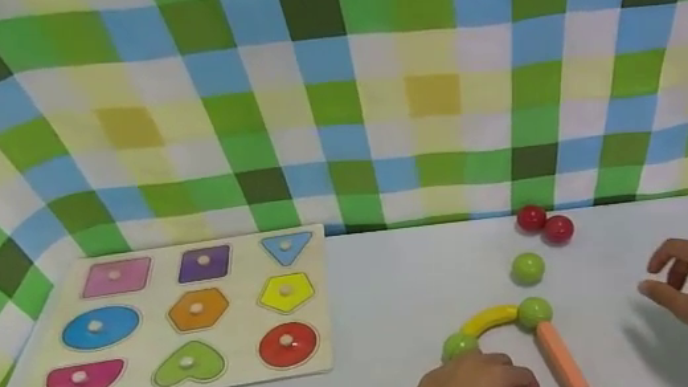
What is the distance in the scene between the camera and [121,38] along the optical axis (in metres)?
0.612

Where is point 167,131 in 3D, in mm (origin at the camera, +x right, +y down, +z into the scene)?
(-179, -70, 686)

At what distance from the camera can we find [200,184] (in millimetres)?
738

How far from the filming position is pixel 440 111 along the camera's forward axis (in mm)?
634

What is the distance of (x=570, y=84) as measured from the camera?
2.007ft

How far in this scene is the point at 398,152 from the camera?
26.91 inches

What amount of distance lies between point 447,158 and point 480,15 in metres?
0.191

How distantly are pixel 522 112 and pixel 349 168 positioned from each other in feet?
0.668

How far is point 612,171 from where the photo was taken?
0.687 m

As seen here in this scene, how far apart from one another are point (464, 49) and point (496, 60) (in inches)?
1.34

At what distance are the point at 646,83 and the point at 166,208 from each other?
553 millimetres

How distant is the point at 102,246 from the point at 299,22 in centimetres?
39.4

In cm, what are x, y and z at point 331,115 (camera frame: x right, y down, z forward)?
(-1.1, -9.0, 66.1)

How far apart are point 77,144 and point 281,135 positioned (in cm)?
20.6

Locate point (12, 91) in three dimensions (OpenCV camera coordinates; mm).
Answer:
(-305, -105, 646)

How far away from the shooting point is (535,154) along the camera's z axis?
26.57 inches

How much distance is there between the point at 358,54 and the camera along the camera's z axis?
0.604 metres

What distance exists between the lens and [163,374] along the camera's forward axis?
638 millimetres
